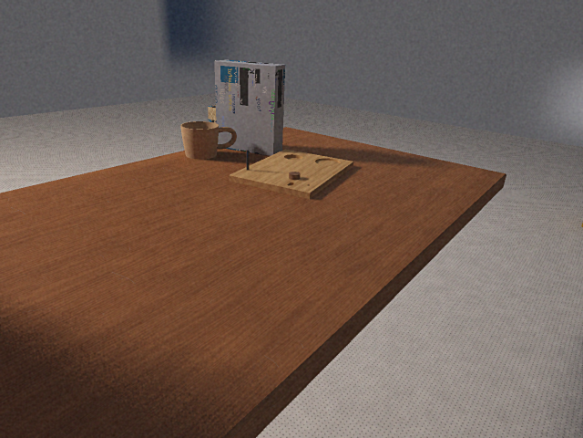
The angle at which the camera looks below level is 24 deg.
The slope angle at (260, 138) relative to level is 90 deg.
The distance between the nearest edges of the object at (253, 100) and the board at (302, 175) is 0.010m.
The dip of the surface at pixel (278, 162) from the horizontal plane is 0 deg.
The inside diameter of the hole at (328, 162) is 0.049m.
